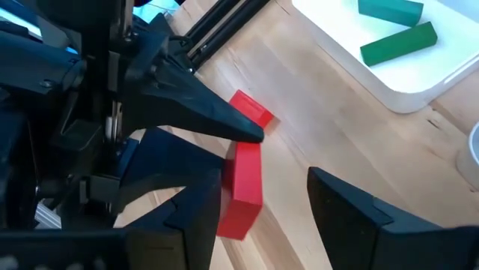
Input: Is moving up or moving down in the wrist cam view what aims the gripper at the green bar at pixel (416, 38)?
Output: Shift up.
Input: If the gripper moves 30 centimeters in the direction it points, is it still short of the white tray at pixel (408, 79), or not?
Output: no
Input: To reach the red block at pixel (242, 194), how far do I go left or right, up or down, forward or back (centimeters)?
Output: Should be 1.1 centimeters left, 0.9 centimeters down and 0.0 centimeters forward.
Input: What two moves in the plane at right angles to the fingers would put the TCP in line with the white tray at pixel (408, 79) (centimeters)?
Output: Jog 18.3 centimeters right and 1.8 centimeters up.
